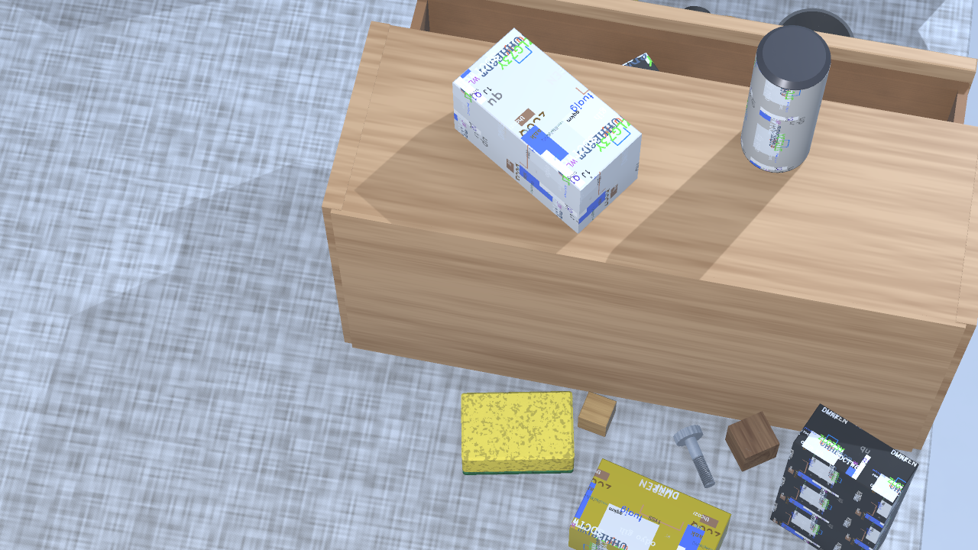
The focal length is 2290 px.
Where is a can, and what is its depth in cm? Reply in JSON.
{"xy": [785, 98], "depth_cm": 163.0}
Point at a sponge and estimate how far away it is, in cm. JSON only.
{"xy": [517, 432], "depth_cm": 188.3}
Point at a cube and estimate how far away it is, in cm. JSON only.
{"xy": [752, 441], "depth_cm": 188.3}
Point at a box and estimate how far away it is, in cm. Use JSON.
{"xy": [841, 485], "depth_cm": 173.6}
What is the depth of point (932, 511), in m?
2.703
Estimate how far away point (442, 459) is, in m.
1.913
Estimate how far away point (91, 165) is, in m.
2.035
